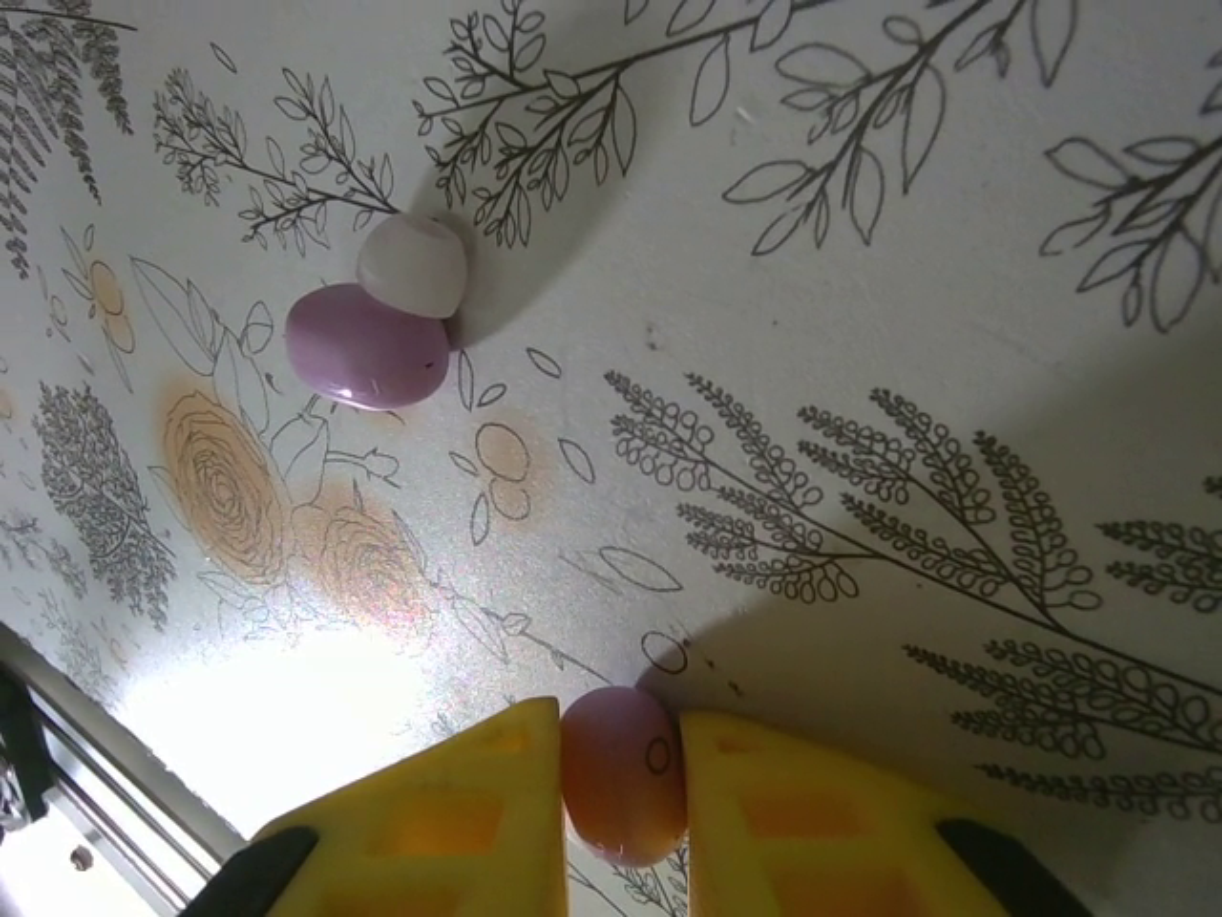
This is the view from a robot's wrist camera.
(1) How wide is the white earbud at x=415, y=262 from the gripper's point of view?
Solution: 1.2 centimeters.
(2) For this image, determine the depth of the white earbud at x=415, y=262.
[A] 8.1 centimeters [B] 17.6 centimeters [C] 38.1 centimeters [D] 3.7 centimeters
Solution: [A]
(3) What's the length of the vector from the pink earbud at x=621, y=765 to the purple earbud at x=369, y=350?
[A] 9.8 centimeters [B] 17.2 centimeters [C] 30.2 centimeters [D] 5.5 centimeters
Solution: [D]
